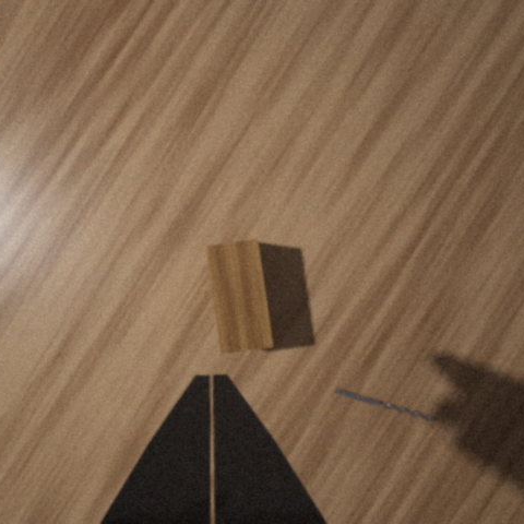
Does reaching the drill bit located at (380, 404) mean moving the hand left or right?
Right

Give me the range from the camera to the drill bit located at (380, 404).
Around 21.5 centimetres

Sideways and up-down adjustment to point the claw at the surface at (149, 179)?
3.6 centimetres left, 2.3 centimetres up

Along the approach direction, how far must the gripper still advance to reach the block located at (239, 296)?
Around 9.1 centimetres

